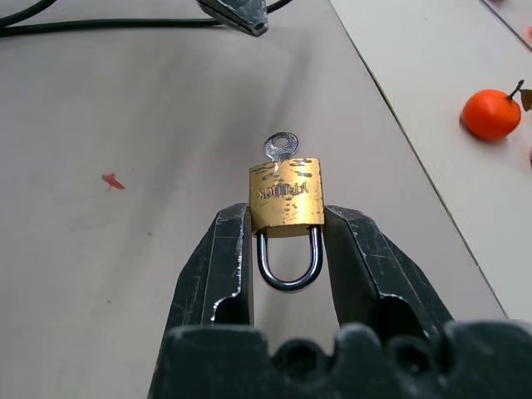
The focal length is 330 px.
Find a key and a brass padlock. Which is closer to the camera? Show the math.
Key: at (283, 146), depth ≈ 12.0 cm
Brass padlock: at (286, 192), depth ≈ 9.9 cm
Depths: 9.9 < 12.0
Closer to the camera: brass padlock
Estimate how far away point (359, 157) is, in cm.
22.1
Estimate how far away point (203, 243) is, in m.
0.082
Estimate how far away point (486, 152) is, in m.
0.242
